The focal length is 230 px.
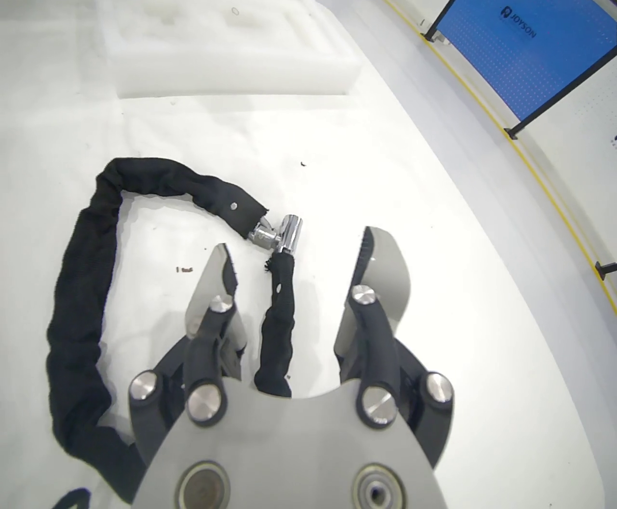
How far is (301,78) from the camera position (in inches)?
11.29

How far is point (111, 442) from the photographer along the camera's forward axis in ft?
0.406

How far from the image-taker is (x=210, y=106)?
25.2cm

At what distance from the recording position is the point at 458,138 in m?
1.635

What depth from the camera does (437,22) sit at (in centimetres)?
223.1

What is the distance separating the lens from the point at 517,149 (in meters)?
1.892

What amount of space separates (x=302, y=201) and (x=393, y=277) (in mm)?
173

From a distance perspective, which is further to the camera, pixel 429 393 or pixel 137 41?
pixel 137 41

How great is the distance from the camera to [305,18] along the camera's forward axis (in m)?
0.331

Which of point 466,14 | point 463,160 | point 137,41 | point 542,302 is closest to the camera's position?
point 137,41

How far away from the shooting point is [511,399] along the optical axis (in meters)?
0.241

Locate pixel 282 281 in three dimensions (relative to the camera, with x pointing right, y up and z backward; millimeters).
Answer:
(-14, -27, -189)

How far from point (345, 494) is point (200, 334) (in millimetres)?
56

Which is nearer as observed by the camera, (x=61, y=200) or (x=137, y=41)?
(x=61, y=200)

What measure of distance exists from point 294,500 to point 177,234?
0.627ft

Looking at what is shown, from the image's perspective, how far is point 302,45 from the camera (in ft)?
0.973

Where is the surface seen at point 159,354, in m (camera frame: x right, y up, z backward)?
(-0.097, -0.074, -0.161)

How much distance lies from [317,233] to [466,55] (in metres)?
3.197

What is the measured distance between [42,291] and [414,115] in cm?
199.9

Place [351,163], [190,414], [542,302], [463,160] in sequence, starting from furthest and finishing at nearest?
1. [463,160]
2. [542,302]
3. [351,163]
4. [190,414]

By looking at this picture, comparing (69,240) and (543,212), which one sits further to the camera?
(543,212)

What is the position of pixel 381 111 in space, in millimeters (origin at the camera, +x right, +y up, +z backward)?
(132, 218, -354)

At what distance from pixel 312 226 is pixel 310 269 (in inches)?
1.82
